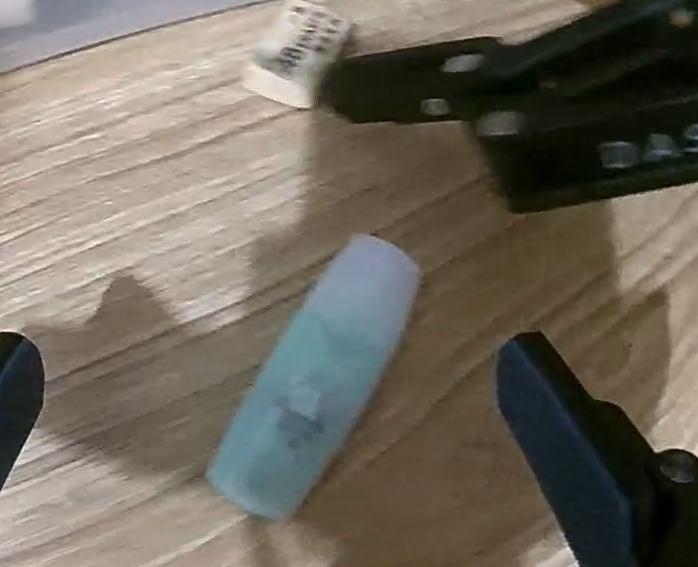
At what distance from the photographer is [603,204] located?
18.8 centimetres

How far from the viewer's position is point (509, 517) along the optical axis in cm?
14.2

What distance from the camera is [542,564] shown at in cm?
13.8

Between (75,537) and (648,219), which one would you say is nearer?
(75,537)

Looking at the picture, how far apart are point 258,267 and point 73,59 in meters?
0.096

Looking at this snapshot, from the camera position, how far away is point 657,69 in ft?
0.316

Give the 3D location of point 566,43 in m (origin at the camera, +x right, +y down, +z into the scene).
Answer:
(0.046, -0.047, 0.112)

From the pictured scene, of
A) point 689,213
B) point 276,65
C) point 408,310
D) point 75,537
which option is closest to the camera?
point 75,537

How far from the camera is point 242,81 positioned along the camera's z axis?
0.183 metres

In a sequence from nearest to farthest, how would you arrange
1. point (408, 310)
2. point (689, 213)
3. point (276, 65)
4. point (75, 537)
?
1. point (75, 537)
2. point (408, 310)
3. point (276, 65)
4. point (689, 213)

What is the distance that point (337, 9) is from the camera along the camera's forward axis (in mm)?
205

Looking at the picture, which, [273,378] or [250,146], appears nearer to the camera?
[273,378]

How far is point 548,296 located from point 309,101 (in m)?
0.092

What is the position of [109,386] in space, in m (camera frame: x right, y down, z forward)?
(-0.056, 0.026, 0.136)

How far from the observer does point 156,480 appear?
130mm

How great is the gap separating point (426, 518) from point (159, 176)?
0.376 feet

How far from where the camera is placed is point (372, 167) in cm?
17.8

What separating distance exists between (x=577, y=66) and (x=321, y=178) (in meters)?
0.083

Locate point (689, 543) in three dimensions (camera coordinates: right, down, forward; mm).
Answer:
(43, 34, 63)

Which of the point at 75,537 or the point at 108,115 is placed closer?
the point at 75,537

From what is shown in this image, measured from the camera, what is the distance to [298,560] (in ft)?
0.423

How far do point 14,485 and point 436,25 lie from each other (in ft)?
0.663

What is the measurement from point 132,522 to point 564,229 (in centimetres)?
14.5
